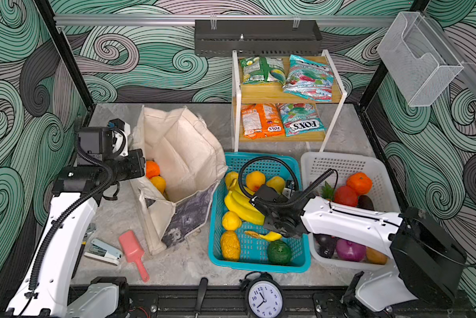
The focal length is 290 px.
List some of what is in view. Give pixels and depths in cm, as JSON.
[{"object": "black handled screwdriver", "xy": [204, 281], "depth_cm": 78.0}, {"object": "white stapler", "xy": [99, 250], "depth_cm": 83.2}, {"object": "pink plastic scoop", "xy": [133, 249], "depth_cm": 83.0}, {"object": "green yellow snack bag", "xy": [259, 68], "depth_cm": 79.7}, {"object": "green Fox's candy bag", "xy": [297, 118], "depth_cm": 93.3}, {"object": "black alarm clock", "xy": [264, 300], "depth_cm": 74.2}]
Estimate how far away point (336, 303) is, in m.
0.750
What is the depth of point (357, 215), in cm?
51.9
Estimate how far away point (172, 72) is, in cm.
116.4
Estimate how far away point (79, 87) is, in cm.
117.0
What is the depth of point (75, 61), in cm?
110.4
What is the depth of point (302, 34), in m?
0.962
